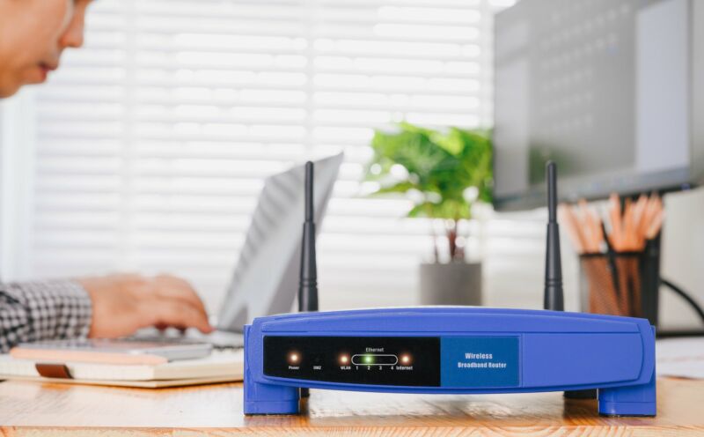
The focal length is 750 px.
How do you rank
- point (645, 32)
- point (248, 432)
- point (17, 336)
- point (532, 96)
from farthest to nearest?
1. point (532, 96)
2. point (645, 32)
3. point (17, 336)
4. point (248, 432)

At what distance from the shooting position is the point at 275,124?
1777 millimetres

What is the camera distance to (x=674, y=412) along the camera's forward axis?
511 millimetres

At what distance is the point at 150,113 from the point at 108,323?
87 cm

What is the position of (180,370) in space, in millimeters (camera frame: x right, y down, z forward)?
(-145, 128, 638)

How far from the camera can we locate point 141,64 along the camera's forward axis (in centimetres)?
177

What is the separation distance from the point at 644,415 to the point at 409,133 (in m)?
1.03

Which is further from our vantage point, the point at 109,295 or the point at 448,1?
the point at 448,1

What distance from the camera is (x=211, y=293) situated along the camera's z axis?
1.74 metres

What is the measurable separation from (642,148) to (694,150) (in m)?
0.09

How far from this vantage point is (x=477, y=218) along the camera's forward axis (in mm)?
1685

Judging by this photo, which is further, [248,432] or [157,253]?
[157,253]

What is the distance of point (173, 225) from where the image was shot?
1.74m

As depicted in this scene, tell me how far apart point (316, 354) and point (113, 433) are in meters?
0.13

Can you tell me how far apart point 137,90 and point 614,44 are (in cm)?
109

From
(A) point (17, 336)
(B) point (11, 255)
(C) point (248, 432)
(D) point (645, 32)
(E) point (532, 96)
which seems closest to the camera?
(C) point (248, 432)

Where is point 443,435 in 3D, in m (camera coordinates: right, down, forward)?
(0.06, 0.13, 0.46)

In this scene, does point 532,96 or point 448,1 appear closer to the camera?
point 532,96

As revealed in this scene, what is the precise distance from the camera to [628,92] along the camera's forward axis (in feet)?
3.75

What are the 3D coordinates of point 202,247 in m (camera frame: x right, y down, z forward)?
(-0.34, 0.07, 1.74)

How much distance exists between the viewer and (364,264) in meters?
1.79

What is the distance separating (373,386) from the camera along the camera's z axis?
1.59ft

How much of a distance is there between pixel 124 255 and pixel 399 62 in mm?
795
